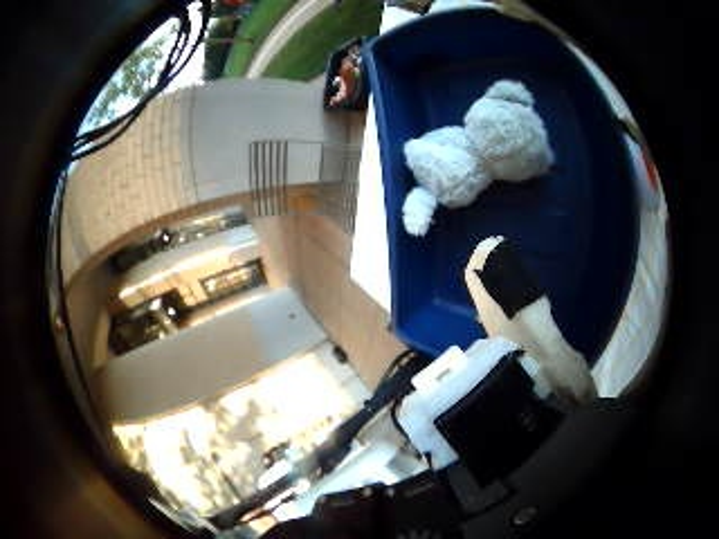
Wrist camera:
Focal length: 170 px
depth to the spot at pixel (403, 135) - 0.155 metres
the spot at pixel (360, 257) vs the spot at pixel (284, 293) nearer camera - the spot at pixel (360, 257)
the spot at pixel (367, 277) camera distance - 0.390 metres
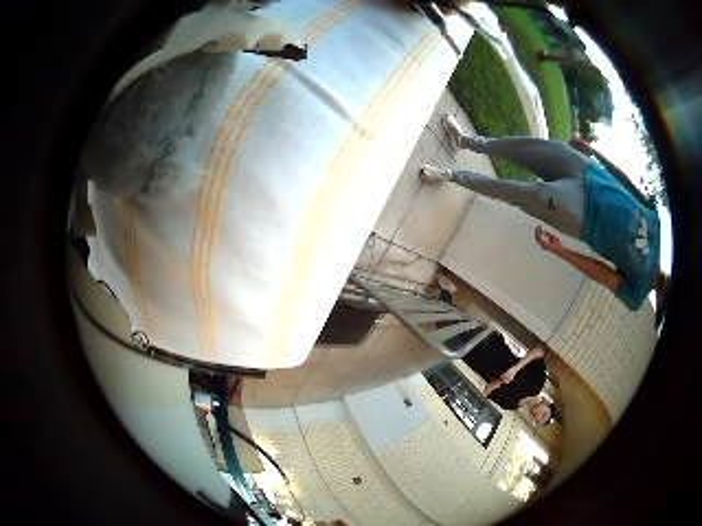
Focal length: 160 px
depth to the spot at pixel (448, 329) - 0.231 metres
the spot at pixel (279, 209) vs the spot at pixel (431, 139) nearer camera - the spot at pixel (279, 209)
the spot at pixel (246, 134) camera distance - 0.061 metres
